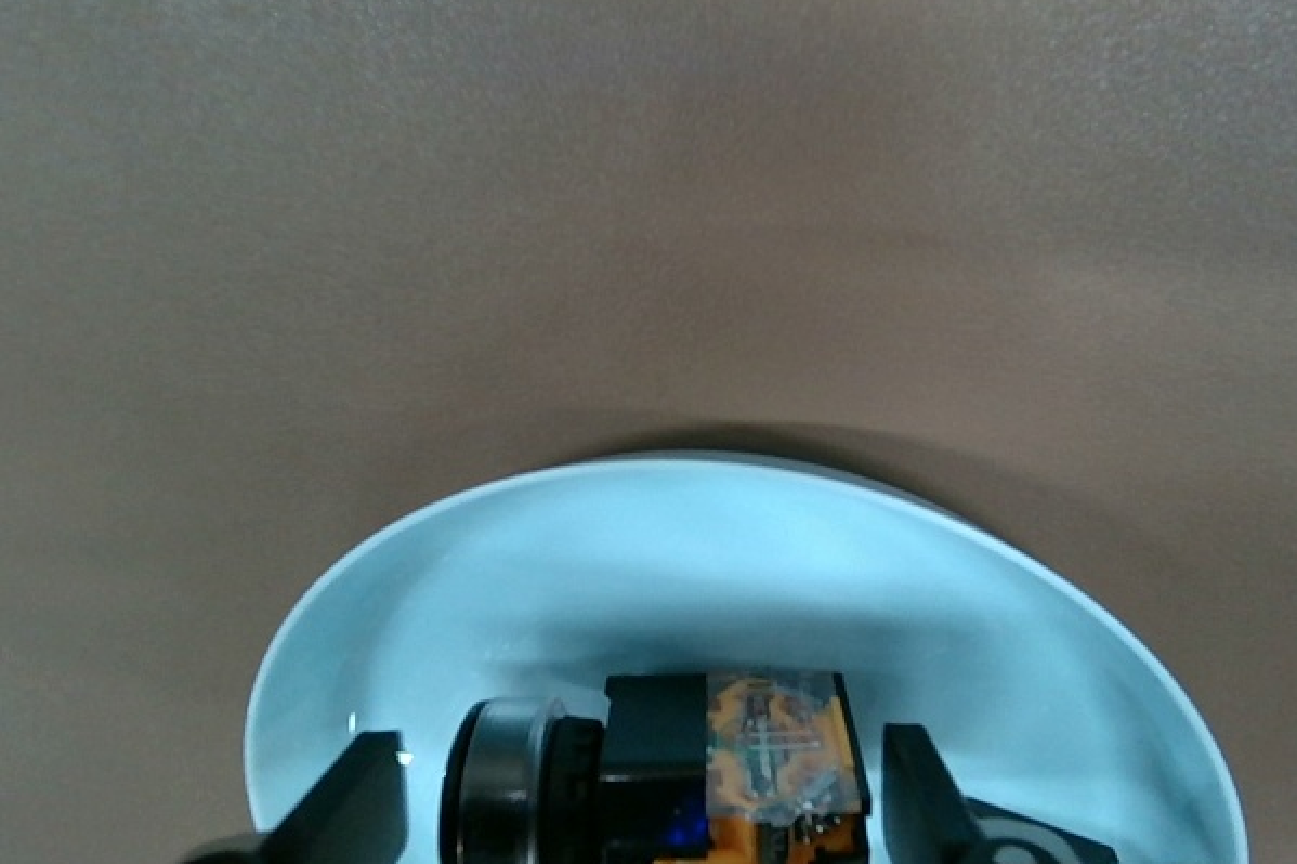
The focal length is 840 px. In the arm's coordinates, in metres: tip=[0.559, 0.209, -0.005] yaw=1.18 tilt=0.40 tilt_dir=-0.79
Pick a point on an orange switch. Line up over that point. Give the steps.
Orange switch: at (737, 789)
Spot straight below the gripper: (647, 746)
Gap right in the image ≈ 0.022 m
Gap up in the image ≈ 0.021 m (measured in the arm's xy plane; from this camera angle, the point appears below the landing spot)
Image right, in the arm's axes = (cos(yaw), sin(yaw)) = (cos(1.18), sin(1.18)) = (0.381, 0.925)
Image up, in the arm's axes = (-sin(yaw), cos(yaw)) = (-0.925, 0.381)
Move = gap right * image right + gap up * image up = 0.022 * (0.381, 0.925) + 0.021 * (-0.925, 0.381) = (-0.011, 0.028) m
Target = tip + move = (0.559, 0.209) + (-0.011, 0.028) = (0.548, 0.237) m
Length of the move = sqrt((-0.011)^2 + 0.028^2) = 0.030 m
Already lined up (within 0.02 m)? 0.030 >= 0.02, so no
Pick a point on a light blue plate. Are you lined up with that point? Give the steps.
Light blue plate: at (436, 594)
Spot straight below the gripper: (647, 746)
Gap right in the image ≈ -0.038 m
Gap up in the image ≈ 0.033 m
Image right, in the arm's axes = (cos(yaw), sin(yaw)) = (cos(1.18), sin(1.18)) = (0.381, 0.925)
Image up, in the arm's axes = (-sin(yaw), cos(yaw)) = (-0.925, 0.381)
Move = gap right * image right + gap up * image up = -0.038 * (0.381, 0.925) + 0.033 * (-0.925, 0.381) = (-0.045, -0.023) m
Target = tip + move = (0.559, 0.209) + (-0.045, -0.023) = (0.514, 0.186) m
Length of the move = sqrt((-0.045)^2 + (-0.023)^2) = 0.051 m
Lined up (within 0.02 m)? 0.051 >= 0.02, so no
